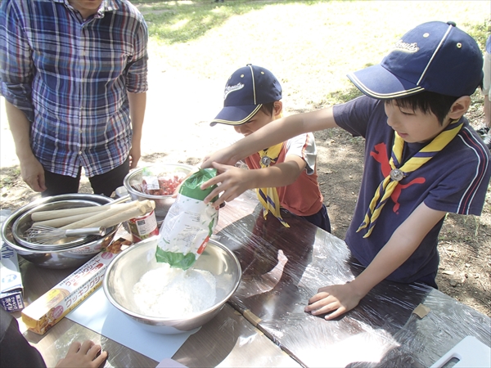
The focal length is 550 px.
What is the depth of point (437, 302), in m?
1.201
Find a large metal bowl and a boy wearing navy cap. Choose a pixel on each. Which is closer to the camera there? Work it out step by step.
Large metal bowl: at (148, 262), depth ≈ 123.6 cm
Boy wearing navy cap: at (272, 160), depth ≈ 155.5 cm
Comparison: 123.6 < 155.5
Closer: large metal bowl
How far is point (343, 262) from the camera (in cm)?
131.8
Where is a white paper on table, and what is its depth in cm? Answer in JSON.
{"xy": [122, 325], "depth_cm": 112.2}
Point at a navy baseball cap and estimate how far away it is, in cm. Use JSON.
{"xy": [425, 65], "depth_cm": 108.2}
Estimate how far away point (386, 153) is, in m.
1.308
